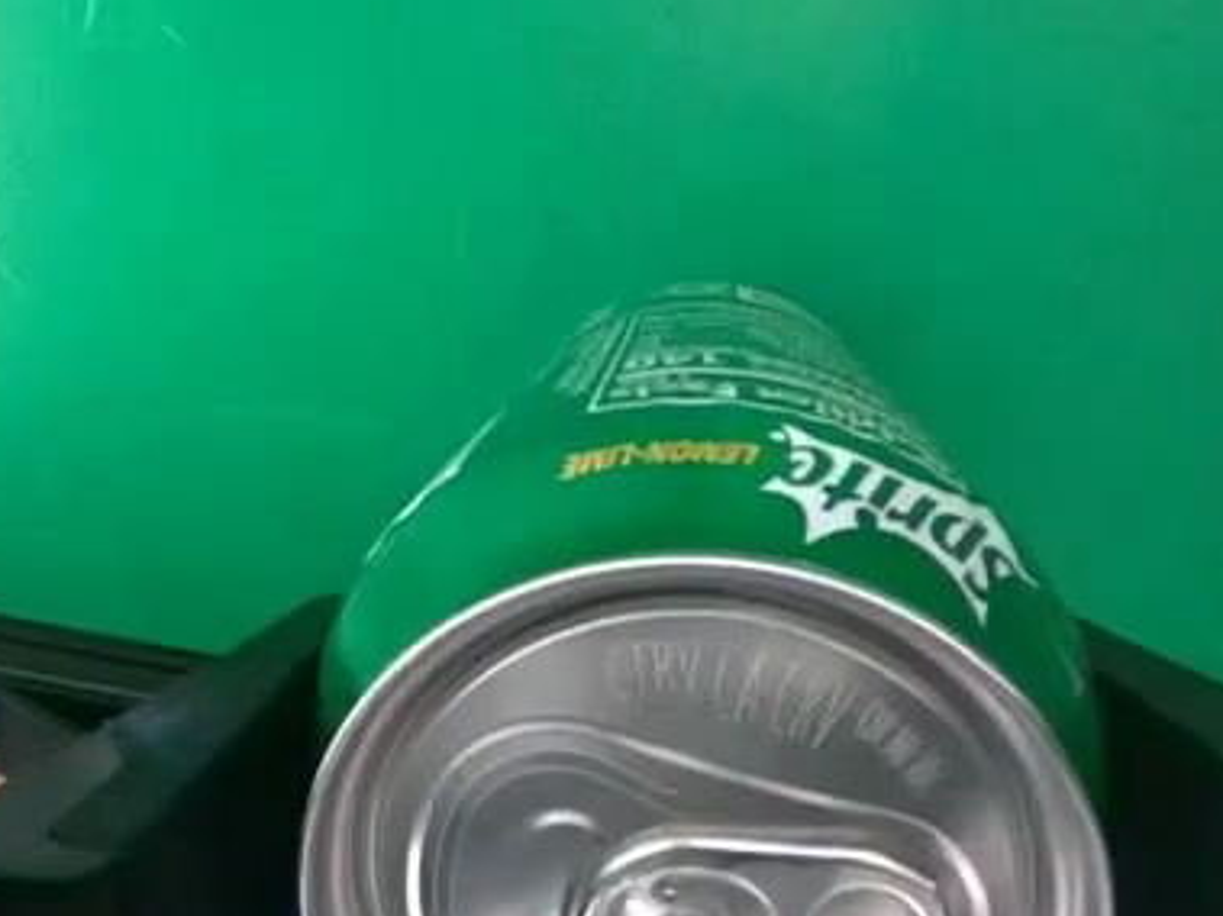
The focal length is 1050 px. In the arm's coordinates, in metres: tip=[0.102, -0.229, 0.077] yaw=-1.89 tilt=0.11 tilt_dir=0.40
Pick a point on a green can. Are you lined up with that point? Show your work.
Green can: pixel (711, 743)
Spot straight below the gripper: (680, 644)
Error right in the image ~ 0.001 m
Error up in the image ~ 0.011 m, ignoring height (the point only appears below the landing spot because of the viewpoint)
Image right, in the arm's axes = (cos(yaw), sin(yaw)) = (cos(-1.89), sin(-1.89)) = (-0.314, -0.949)
Image up, in the arm's axes = (-sin(yaw), cos(yaw)) = (0.949, -0.314)
Move = error right * image right + error up * image up = 0.001 * (-0.314, -0.949) + 0.011 * (0.949, -0.314) = (0.010, -0.004) m
New position = tip + move = (0.102, -0.229) + (0.010, -0.004) = (0.112, -0.233) m
Length of the move = sqrt(0.010**2 + (-0.004)**2) = 0.011 m
Lined up (within 0.02 m)? 0.011 < 0.02, so yes
